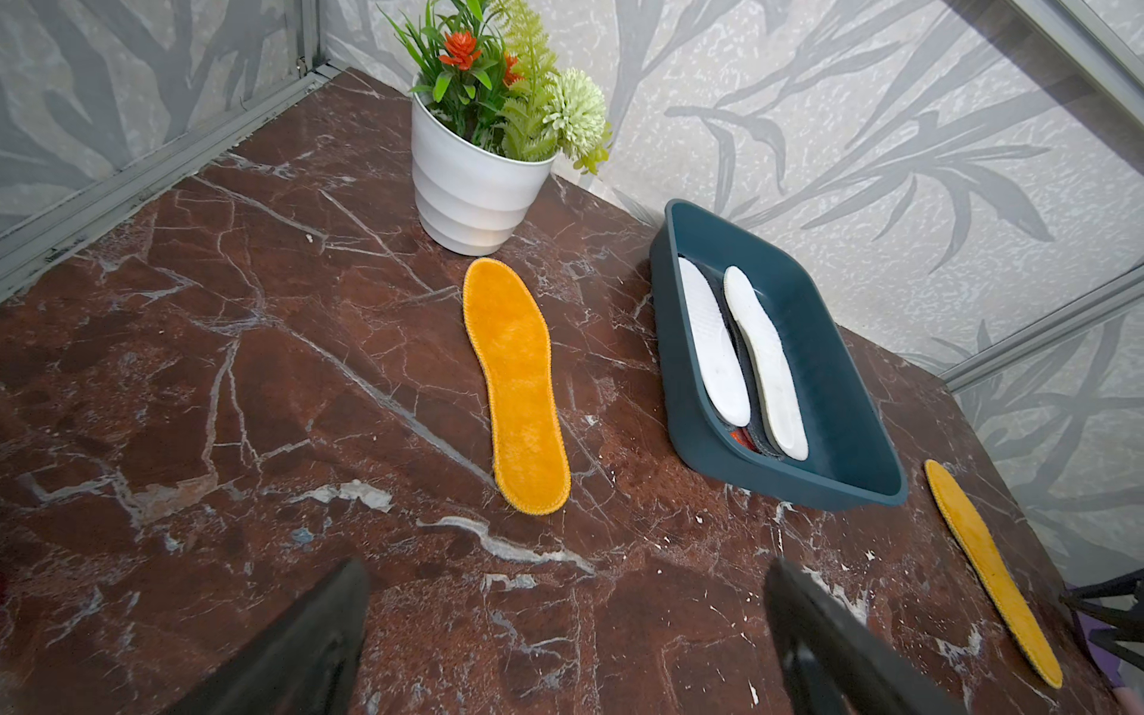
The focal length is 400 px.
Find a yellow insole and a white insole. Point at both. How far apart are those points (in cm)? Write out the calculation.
Yellow insole: at (506, 326), depth ≈ 36.6 cm
White insole: at (721, 370), depth ≈ 39.1 cm
Gap in the image plane ≈ 20.9 cm
Depth gap = 39.1 - 36.6 = 2.5 cm
Distance = sqrt(gap in the image plane^2 + depth gap^2) = sqrt(20.9^2 + 2.5^2) = 21.0 cm
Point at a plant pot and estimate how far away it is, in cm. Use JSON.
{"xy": [478, 189], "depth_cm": 33.2}
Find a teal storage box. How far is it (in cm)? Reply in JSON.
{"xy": [828, 485], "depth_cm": 33.0}
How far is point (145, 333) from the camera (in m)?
0.246
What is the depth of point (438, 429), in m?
0.293
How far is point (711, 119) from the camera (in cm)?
54.0
